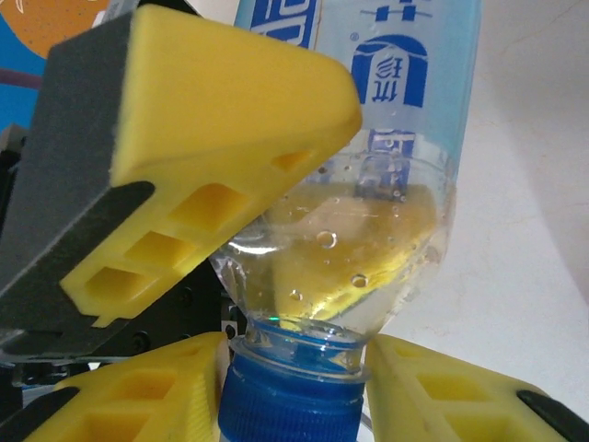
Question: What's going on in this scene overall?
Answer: Yellow gripper fingers with dark parts surround a transparent bottle that has its blue cap toward the bottom of the view. The bottle has a blue label with white and blue markings, and droplets cling to its inside. Behind it is a pale surface, with some dark machinery and a patch of blue and orange on the left.

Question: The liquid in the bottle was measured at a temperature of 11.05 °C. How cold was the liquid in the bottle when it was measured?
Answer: 11.05 °C

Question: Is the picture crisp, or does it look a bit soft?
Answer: A bit soft and slightly grainy

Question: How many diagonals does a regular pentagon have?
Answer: A regular pentagon has five diagonals.

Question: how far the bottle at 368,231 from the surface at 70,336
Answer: 60 mm

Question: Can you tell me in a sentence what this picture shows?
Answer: A close-up of a clear plastic bottle with a blue cap, surrounded by the yellow fingers of a gripper.

